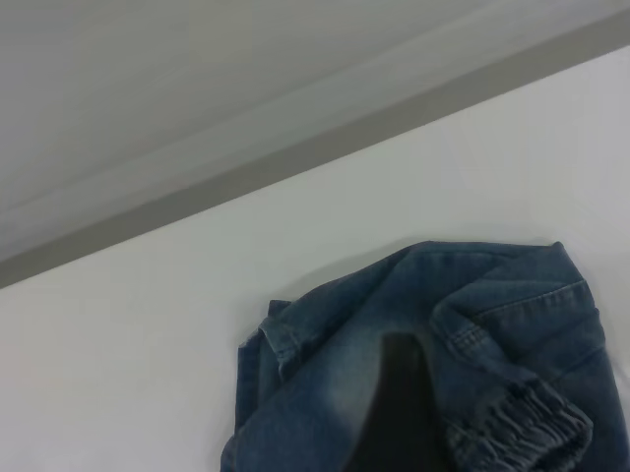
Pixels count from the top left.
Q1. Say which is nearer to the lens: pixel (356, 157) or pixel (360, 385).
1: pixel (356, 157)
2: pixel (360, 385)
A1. 2

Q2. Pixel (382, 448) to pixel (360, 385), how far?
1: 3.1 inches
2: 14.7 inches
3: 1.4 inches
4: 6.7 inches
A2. 2

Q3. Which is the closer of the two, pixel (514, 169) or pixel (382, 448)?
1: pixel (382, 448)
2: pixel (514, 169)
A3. 1

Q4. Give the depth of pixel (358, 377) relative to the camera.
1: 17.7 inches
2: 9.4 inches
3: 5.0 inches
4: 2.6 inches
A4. 1

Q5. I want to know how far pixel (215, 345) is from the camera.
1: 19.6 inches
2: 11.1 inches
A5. 1

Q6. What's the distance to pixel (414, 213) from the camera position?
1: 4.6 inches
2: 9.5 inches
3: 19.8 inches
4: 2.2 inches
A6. 3

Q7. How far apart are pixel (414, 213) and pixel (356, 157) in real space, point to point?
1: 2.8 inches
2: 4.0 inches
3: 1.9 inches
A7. 1

